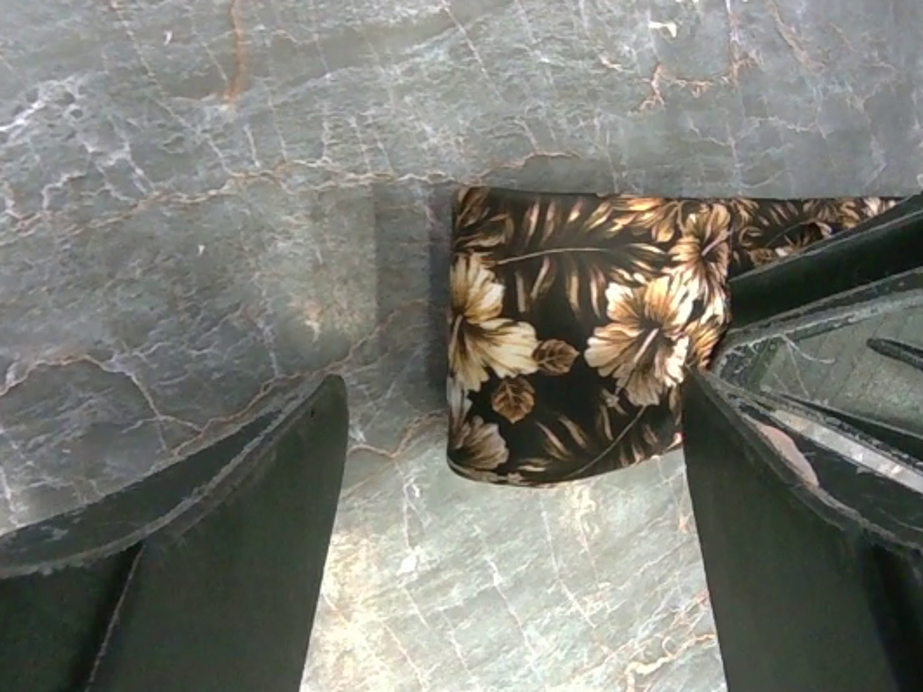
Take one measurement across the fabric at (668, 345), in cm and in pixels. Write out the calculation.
Physical size ≈ 5.2 cm
Edges: (666, 451), (673, 199)
Apparent size = sqrt((673 - 666)^2 + (451 - 199)^2) = 252 px
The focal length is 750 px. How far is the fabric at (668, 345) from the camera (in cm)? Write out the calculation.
Distance = focal length * physical size / apparent size = 750 * 5.2 / 252 = 15.5 cm
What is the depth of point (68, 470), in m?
0.131
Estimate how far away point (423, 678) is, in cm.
17.1
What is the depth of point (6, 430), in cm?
12.6
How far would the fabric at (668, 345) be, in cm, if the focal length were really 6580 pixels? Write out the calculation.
Distance = focal length * physical size / apparent size = 6580 * 5.2 / 252 = 135.8 cm
